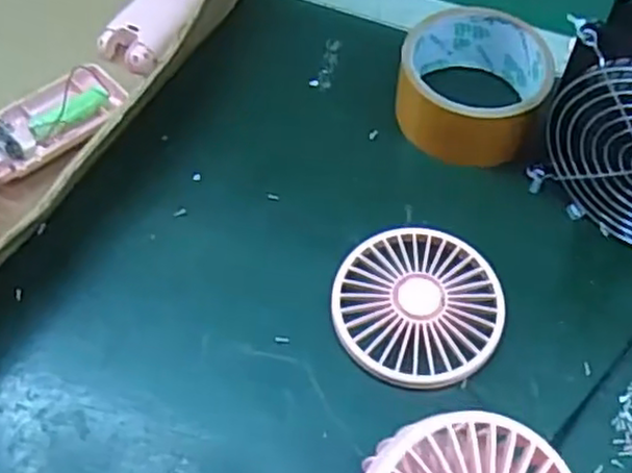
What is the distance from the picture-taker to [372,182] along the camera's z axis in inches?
16.81

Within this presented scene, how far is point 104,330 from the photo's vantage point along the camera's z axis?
380 mm

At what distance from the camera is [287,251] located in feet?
1.307

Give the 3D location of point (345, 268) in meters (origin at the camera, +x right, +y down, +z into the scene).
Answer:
(0.016, 0.017, 0.385)

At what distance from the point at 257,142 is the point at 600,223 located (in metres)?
0.207

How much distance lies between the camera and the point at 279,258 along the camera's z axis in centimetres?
39.6

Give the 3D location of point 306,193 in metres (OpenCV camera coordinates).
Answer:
(-0.005, -0.025, 0.421)

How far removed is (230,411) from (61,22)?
1.241 ft

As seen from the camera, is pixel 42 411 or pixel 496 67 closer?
pixel 42 411

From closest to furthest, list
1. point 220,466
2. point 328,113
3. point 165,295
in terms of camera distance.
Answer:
point 220,466
point 165,295
point 328,113

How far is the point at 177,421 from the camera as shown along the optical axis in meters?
0.354

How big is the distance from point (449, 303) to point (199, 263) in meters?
0.137

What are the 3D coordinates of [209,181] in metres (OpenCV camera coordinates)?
(-0.063, -0.032, 0.428)

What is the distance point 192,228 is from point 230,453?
0.130 metres

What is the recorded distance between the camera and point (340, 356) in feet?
1.188

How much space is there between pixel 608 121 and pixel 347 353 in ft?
0.576

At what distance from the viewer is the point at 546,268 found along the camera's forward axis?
39.6 cm

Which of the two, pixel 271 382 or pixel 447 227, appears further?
pixel 447 227

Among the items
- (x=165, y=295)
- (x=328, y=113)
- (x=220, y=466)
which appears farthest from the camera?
(x=328, y=113)

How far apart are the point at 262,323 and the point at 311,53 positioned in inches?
7.85

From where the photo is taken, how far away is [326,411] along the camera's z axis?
1.146 ft

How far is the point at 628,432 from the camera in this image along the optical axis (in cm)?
34.6

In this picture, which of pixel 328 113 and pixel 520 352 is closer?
pixel 520 352
